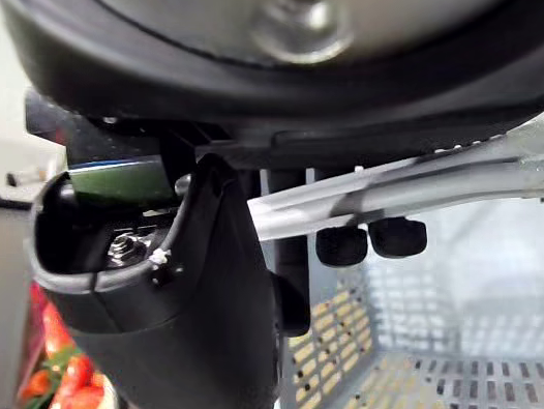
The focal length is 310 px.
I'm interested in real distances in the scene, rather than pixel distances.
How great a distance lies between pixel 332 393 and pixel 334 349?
0.124 ft

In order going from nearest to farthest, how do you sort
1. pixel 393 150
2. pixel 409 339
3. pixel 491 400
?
pixel 393 150 → pixel 491 400 → pixel 409 339

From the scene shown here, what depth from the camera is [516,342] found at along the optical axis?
28.8 centimetres

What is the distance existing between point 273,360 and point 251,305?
0.02 m

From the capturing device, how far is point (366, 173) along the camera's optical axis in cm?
9.9

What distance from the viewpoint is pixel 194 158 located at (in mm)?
67

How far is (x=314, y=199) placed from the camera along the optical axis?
0.10 meters

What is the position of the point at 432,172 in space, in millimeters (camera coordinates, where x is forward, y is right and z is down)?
(94, 49, -10)

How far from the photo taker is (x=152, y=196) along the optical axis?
0.192 feet

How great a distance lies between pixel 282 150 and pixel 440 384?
307 millimetres

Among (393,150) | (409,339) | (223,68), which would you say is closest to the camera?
(223,68)

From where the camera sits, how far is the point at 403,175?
9.6 centimetres

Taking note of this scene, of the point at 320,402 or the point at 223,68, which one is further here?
the point at 320,402

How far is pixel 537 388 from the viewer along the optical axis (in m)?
0.24

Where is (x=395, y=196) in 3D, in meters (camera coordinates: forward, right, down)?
(0.096, 0.038, -0.003)

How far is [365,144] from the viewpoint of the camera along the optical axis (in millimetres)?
74

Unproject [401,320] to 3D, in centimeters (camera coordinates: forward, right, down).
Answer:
(35.0, 14.8, 13.2)

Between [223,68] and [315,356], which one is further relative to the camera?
[315,356]

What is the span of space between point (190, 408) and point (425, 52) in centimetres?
8.1

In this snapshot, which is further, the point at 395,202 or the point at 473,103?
the point at 395,202

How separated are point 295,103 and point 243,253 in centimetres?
3.2

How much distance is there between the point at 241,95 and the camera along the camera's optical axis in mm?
50
